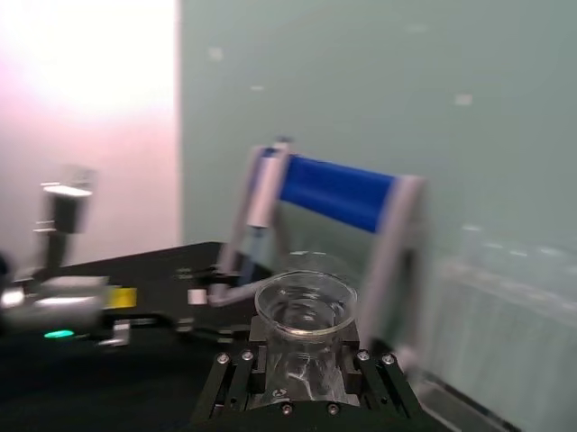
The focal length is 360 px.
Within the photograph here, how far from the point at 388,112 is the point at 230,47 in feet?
1.49

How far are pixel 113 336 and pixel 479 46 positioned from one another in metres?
0.50

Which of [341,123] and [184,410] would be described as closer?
[184,410]

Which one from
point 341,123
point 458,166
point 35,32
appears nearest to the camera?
point 458,166

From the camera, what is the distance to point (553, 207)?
14.05 inches

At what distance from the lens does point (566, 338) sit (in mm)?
361

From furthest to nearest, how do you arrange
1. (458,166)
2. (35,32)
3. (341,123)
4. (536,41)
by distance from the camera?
(35,32), (341,123), (458,166), (536,41)

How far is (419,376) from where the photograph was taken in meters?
0.47

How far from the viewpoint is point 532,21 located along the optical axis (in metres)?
0.35

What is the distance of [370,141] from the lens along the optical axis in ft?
1.72

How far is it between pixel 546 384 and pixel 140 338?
50.7 centimetres

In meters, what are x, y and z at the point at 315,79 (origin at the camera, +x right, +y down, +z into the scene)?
(0.048, -0.230, 0.596)

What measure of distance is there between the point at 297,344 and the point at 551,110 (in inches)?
14.35

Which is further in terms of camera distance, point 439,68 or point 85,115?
point 85,115

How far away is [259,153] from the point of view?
556 mm

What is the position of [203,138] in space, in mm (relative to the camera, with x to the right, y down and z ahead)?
(-219, -206, 936)

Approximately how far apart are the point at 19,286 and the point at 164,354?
0.720 feet

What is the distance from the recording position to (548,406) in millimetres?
383

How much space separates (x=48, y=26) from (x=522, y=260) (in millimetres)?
1025

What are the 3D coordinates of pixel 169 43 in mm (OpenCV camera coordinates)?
(-315, -468, 953)

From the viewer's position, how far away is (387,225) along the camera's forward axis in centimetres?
38.7

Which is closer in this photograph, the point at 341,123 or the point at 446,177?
the point at 446,177

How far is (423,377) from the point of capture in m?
0.47
